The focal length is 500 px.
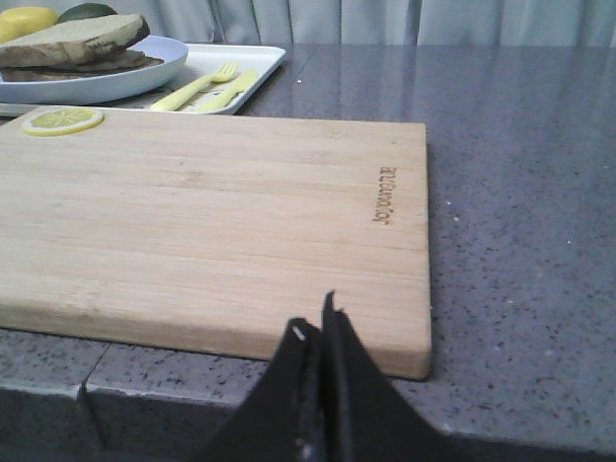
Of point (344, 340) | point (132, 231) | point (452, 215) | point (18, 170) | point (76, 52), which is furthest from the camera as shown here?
point (76, 52)

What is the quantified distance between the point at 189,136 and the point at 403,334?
0.803ft

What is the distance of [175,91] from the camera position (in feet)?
1.697

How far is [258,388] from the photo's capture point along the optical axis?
83 mm

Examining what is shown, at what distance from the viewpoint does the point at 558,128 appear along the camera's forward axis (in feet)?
1.376

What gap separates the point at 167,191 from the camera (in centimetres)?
29.5

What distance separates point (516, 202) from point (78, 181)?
10.65 inches

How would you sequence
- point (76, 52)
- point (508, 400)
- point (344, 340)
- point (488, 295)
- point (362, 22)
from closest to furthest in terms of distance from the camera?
1. point (344, 340)
2. point (508, 400)
3. point (488, 295)
4. point (76, 52)
5. point (362, 22)

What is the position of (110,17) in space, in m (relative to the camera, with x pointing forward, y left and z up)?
(0.513, 0.203, 0.220)

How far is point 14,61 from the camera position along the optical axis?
1.570 ft

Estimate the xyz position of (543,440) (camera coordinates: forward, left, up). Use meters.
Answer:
(0.170, -0.079, -0.070)

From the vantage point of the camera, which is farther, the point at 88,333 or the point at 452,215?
the point at 452,215

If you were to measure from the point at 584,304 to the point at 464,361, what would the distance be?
0.234 ft

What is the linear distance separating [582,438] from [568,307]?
71mm

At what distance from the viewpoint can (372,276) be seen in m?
0.222

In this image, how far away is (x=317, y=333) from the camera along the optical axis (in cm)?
10.3

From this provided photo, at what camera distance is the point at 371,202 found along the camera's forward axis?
27.9 centimetres

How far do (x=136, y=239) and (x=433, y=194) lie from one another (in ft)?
0.601

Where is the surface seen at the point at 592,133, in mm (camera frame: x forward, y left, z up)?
(407, -231, 80)

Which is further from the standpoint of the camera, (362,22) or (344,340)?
(362,22)

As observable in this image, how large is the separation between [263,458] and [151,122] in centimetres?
37.3

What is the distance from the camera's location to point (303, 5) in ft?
2.291
